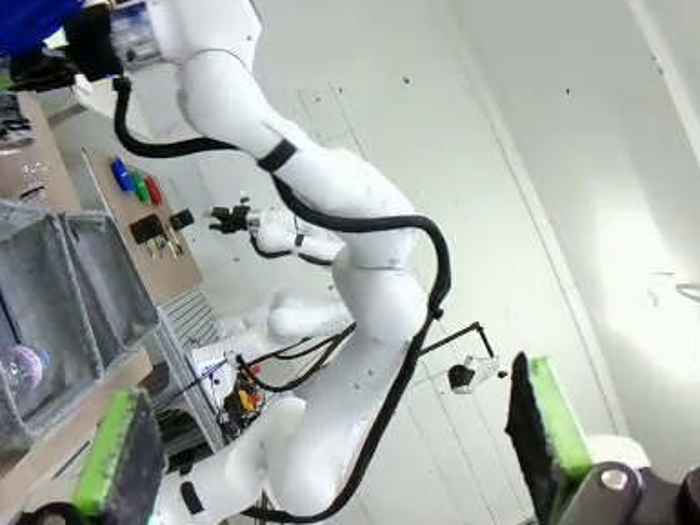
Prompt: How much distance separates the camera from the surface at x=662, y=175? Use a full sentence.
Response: In camera coordinates, the surface at x=662, y=175 has a depth of 247.3 cm.

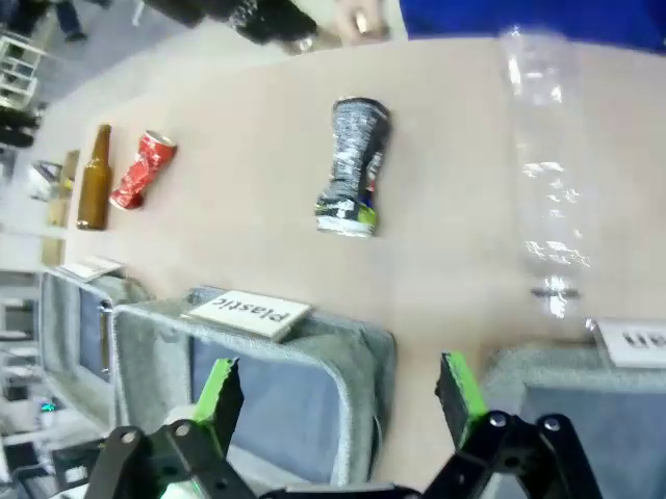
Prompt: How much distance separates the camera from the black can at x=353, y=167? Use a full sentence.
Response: In camera coordinates, the black can at x=353, y=167 has a depth of 33.1 cm.

